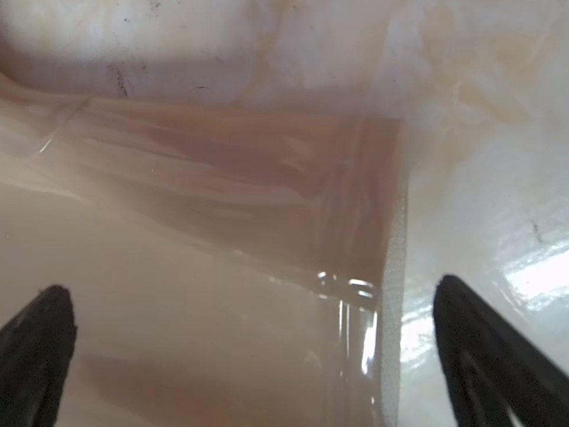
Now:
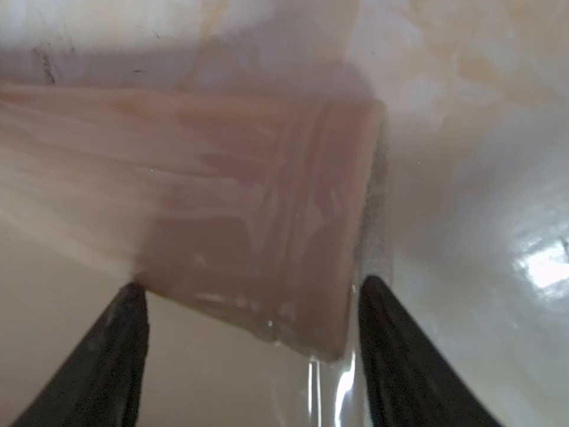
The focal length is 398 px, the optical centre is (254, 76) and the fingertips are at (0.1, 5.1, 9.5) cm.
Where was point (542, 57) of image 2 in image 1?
[521, 89]
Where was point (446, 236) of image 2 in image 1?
[448, 220]
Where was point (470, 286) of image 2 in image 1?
[465, 257]
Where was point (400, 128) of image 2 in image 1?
[414, 138]
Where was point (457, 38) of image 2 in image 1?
[458, 72]
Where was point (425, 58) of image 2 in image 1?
[434, 86]
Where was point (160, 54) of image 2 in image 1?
[221, 74]
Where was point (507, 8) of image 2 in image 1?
[495, 52]
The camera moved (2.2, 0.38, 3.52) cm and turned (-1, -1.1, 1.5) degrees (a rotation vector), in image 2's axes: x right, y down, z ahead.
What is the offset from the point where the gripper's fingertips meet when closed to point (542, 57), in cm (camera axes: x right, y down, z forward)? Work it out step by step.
Match in image 1: (521, 89)
Lens distortion: small, but non-square pixels can throw off triangulation
Depth ≈ 10.0 cm
Right of the camera = (x - centre x) * depth / focal length = (542 - 254) * 10.0 / 398 = 7.2 cm
Down from the camera = (y - centre y) * depth / focal length = (57 - 76) * 10.0 / 398 = -0.5 cm
Offset = (right, down, depth) - fingertips = (7.2, -0.5, 10.0) - (0.1, 5.1, 9.5) = (7.1, -5.6, 0.5) cm
Between the fingers? no
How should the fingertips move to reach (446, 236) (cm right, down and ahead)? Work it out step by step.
Match in image 1: (448, 220)
Lens distortion: small, but non-square pixels can throw off triangulation
Depth ≈ 10.8 cm
Right of the camera ≈ 5.2 cm
Down from the camera ≈ 4.1 cm
Offset = (right, down, depth) - fingertips = (5.2, 4.1, 10.8) - (0.1, 5.1, 9.5) = (5.1, -1.0, 1.3) cm
Between the fingers? no
